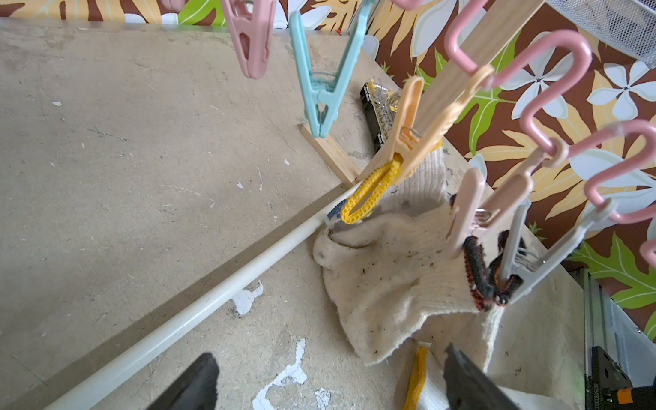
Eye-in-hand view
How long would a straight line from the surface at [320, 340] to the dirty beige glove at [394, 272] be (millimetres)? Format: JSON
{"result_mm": 93}
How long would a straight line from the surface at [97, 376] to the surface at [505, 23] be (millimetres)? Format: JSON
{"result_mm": 348}
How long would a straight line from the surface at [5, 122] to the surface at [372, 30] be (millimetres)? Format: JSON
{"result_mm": 706}
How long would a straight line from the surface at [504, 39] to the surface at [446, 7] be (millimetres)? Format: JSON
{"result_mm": 485}
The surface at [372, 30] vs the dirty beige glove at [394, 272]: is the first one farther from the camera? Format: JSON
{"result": true}
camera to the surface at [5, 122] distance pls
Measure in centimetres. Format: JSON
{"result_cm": 23.0}
